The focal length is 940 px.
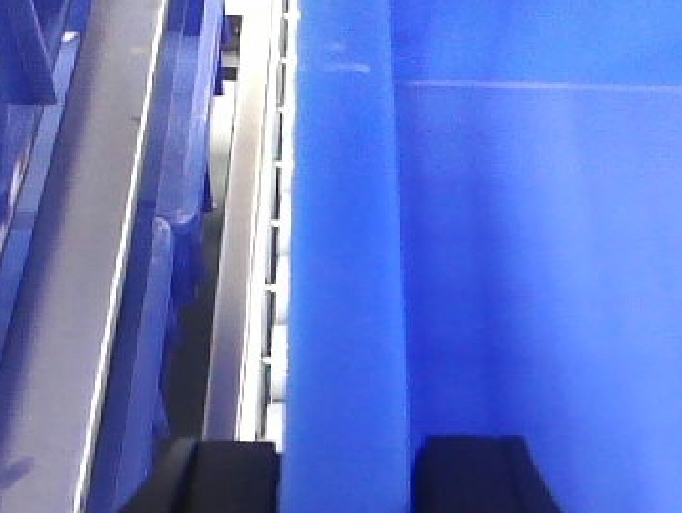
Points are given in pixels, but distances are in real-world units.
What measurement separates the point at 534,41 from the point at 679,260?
3.42 inches

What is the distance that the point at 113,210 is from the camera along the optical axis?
381 mm

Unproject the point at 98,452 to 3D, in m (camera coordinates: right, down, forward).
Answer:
(-0.084, 0.068, 0.332)

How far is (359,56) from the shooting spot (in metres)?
0.15

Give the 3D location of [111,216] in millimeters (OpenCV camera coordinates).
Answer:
(-92, -16, 380)

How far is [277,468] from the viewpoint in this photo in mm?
101

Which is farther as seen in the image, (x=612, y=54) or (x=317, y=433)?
(x=612, y=54)

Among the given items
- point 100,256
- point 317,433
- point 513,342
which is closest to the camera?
point 317,433

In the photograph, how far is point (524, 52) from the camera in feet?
1.06

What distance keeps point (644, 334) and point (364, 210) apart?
0.20 metres

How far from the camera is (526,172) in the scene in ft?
1.06

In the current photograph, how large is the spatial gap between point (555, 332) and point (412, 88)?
10.3 cm

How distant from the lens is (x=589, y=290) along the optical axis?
12.03 inches

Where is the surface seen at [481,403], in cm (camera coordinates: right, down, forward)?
(4.2, 4.4, 28.5)

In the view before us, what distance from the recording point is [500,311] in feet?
0.99

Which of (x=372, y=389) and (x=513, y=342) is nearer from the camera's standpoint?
(x=372, y=389)

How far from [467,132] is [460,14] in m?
0.04

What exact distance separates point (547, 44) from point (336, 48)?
7.36 inches

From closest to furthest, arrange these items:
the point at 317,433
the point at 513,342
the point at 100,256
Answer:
the point at 317,433 → the point at 513,342 → the point at 100,256

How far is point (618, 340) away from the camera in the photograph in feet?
0.98

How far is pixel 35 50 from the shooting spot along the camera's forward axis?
15.08 inches

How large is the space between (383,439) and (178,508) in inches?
0.91

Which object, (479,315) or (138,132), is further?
(138,132)
